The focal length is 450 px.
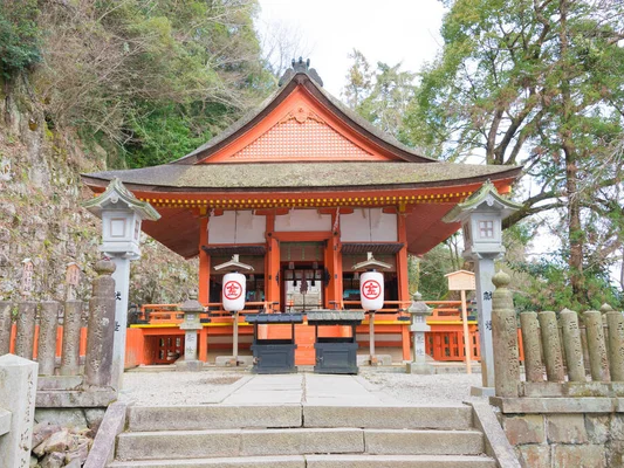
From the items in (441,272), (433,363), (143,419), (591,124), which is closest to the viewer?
(143,419)

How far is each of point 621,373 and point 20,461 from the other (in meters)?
5.32

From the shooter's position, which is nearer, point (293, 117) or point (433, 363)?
point (433, 363)

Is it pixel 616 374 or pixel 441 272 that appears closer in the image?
pixel 616 374

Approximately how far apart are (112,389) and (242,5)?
90.3 ft

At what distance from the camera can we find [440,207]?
1212cm

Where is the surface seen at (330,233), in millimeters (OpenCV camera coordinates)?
(501, -17, 11995)

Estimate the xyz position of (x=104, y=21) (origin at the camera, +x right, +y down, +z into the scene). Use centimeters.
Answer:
(-847, -869, 1806)

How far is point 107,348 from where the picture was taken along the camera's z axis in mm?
4329

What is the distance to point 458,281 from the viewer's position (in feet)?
26.6

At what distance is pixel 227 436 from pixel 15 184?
12.0 metres

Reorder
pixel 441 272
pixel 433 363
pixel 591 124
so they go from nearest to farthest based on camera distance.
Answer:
pixel 433 363 → pixel 591 124 → pixel 441 272

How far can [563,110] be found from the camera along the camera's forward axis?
43.9 ft

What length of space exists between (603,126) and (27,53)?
16.6 metres

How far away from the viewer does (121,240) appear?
628 cm

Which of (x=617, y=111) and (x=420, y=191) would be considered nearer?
(x=420, y=191)

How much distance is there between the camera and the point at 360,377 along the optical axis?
7.79 metres

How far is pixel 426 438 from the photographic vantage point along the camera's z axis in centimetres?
410

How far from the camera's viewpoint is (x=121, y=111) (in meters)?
19.1

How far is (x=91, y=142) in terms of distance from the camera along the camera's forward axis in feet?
60.1

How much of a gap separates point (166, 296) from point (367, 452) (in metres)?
18.0

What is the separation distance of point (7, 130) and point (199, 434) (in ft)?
42.7

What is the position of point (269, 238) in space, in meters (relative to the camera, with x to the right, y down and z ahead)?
(-1.12, 0.11, 11.81)
